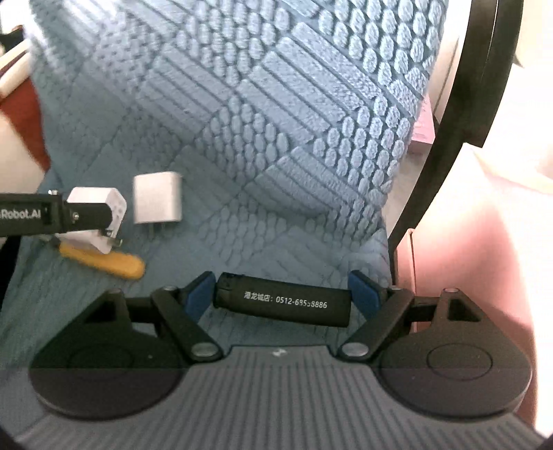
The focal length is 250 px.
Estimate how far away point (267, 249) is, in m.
0.19
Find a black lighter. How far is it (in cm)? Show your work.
Position in the image: (283, 305)
Endpoints: (279, 320), (284, 282)
Size in the image = √((284 - 279)² + (320 - 282)²) = 38 px
True size ≈ 1.8 cm
Depth = focal length · true size / size in the image = 250 · 1.8 / 38 = 11.8 cm
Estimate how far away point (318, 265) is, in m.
0.18
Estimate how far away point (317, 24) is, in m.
0.12
